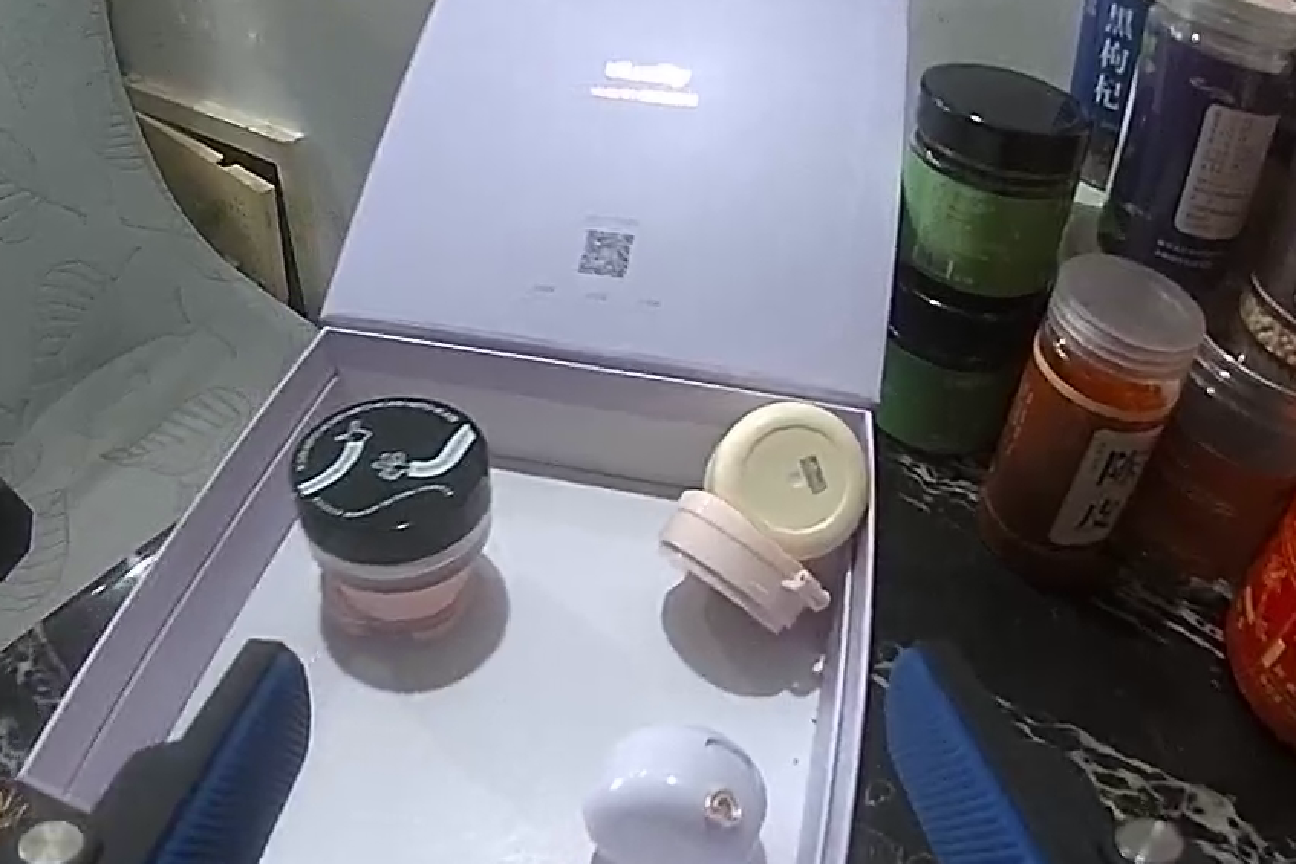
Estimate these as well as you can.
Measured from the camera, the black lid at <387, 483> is 11.8 inches away.
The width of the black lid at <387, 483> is 2.5 inches.
